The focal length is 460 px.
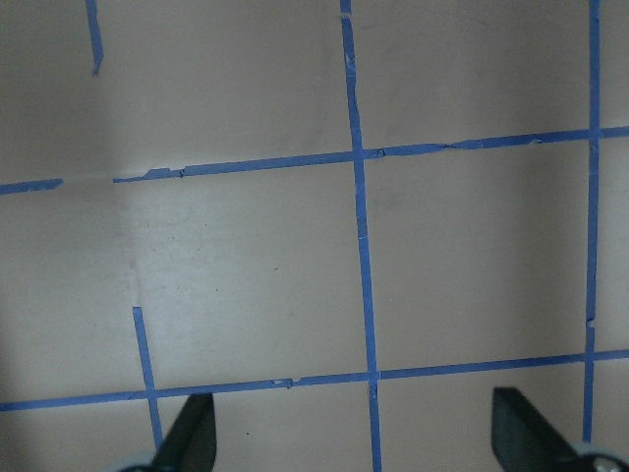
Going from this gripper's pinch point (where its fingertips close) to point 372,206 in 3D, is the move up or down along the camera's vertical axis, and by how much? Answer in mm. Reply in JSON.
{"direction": "up", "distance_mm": 90}

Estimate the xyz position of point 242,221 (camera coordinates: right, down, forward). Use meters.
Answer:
(-0.076, -0.016, 0.473)

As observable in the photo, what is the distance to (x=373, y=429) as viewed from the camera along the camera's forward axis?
520 mm

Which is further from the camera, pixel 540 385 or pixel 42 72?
pixel 540 385

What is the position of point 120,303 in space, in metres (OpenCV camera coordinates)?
(-0.210, 0.071, 0.490)

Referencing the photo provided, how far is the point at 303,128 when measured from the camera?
45.5 cm

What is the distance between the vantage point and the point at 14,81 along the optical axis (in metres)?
0.445

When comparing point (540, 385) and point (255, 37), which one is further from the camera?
point (540, 385)

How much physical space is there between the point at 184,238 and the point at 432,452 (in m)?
0.372

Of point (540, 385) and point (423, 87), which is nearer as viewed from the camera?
point (423, 87)

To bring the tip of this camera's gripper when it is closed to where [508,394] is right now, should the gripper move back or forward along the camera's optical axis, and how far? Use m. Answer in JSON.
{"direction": "back", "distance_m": 0.021}

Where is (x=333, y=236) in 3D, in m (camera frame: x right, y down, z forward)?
(0.019, -0.001, 0.477)

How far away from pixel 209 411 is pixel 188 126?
0.367m

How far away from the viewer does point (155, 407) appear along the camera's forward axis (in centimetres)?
51.2

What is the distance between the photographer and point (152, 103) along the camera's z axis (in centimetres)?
45.0

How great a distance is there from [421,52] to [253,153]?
7.50 inches

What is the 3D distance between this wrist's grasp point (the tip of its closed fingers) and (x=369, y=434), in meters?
0.400

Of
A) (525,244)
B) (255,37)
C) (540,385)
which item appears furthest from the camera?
(540,385)

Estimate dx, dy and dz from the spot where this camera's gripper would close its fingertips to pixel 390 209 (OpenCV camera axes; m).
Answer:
(0.065, -0.086, 0.311)

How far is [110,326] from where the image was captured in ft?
1.625

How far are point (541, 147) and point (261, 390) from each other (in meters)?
0.391

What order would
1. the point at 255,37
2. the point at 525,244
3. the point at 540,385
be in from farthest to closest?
the point at 540,385 → the point at 525,244 → the point at 255,37

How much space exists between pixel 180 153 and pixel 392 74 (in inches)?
8.83

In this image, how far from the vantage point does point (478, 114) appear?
1.482 feet

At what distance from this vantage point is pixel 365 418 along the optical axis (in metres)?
0.517

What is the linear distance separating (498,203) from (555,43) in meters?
0.160

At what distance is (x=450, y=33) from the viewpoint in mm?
436
